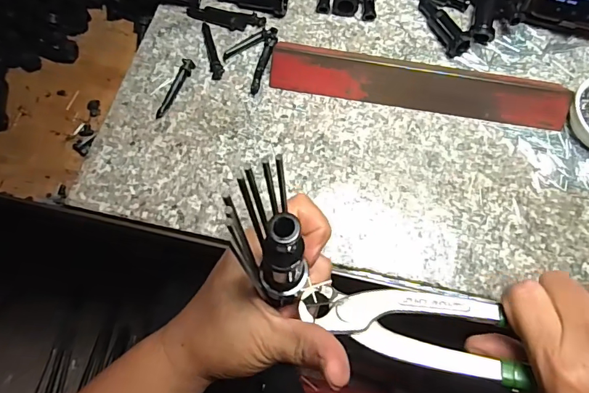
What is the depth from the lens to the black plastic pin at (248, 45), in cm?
40.1
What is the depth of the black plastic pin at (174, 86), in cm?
37.8
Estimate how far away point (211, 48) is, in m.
0.393
